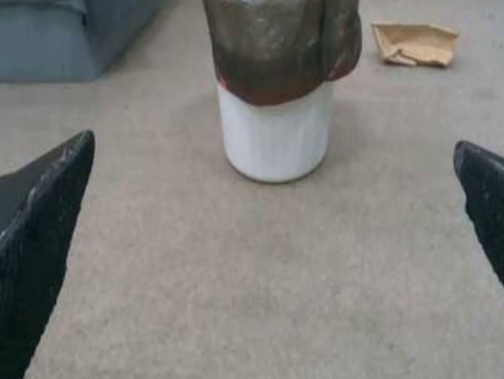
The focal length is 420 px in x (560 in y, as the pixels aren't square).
[request] What's the physical length of the brown cardboard scrap (centimeters)?
[reply] about 18.0 cm
[request] Figure out whether the trash bin or the brown cardboard scrap is nearer the camera.
[reply] the trash bin
